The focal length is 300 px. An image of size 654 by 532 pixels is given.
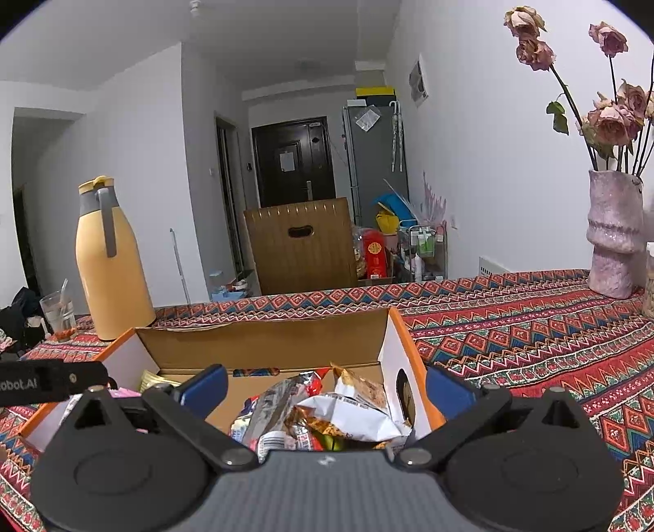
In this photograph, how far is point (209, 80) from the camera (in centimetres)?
260.9

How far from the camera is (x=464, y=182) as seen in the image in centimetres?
142.7

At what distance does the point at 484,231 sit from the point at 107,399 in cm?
149.8

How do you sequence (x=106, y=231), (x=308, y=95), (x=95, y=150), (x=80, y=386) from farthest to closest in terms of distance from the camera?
(x=308, y=95) → (x=95, y=150) → (x=106, y=231) → (x=80, y=386)

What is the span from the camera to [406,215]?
245.7 centimetres

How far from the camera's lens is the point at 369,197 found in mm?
2812

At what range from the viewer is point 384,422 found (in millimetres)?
168

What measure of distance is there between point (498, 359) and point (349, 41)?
3.625 metres

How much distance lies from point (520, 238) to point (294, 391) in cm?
111.0

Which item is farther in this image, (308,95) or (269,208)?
(308,95)

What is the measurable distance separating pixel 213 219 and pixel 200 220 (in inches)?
12.17

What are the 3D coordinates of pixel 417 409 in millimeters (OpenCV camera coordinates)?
(60, 76, 187)

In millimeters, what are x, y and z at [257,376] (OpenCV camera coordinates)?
(-82, 93, 336)

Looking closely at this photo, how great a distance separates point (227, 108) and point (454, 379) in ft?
13.755

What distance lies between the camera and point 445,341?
365mm

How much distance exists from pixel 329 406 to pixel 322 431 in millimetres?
16

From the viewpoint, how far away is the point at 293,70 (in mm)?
3315

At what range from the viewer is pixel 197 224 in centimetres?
254.6

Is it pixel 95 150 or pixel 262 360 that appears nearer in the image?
pixel 262 360

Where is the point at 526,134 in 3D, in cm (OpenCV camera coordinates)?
(68.2, -55.4, 77.4)

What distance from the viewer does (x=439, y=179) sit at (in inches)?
71.45

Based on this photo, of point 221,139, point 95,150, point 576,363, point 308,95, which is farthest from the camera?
point 308,95

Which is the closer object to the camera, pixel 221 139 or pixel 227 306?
pixel 227 306
